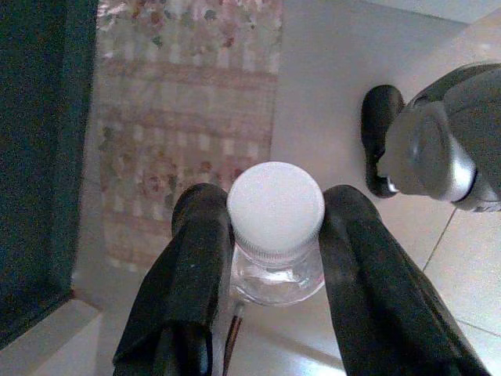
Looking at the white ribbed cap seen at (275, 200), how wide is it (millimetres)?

26 mm

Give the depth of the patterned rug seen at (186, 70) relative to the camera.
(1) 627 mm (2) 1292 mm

(1) 627 mm

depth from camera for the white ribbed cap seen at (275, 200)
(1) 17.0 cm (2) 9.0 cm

(2) 9.0 cm

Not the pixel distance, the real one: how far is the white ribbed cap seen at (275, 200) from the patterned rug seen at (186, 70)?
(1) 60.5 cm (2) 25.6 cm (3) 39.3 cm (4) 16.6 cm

(1) 60.5 cm

